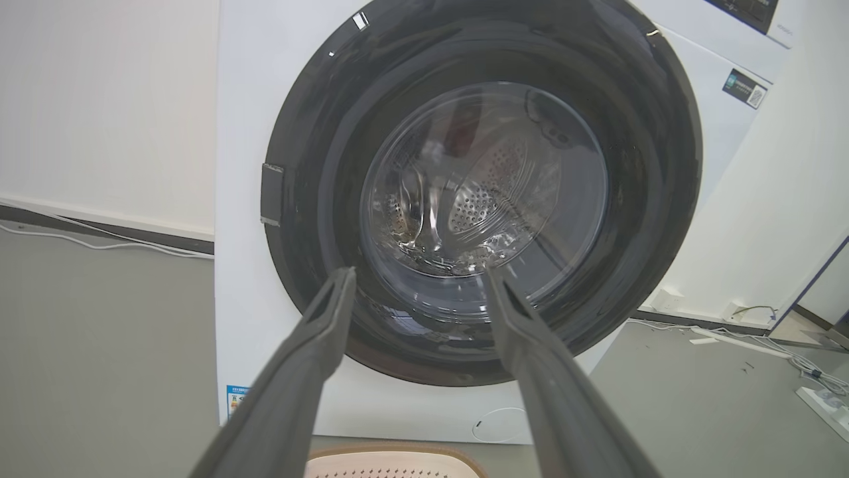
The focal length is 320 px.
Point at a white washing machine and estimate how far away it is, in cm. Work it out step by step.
Location: (461, 137)
Opposite edges: (216, 221), (689, 221)
Apparent span = 689 − 216 = 473 px
Real span ≈ 53.0 cm
Distance = focal length × real span ÷ apparent span = 320 × 53.0 ÷ 473 = 35.9 cm
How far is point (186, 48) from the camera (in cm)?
72.9
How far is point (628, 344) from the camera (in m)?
0.926
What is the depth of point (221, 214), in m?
0.339
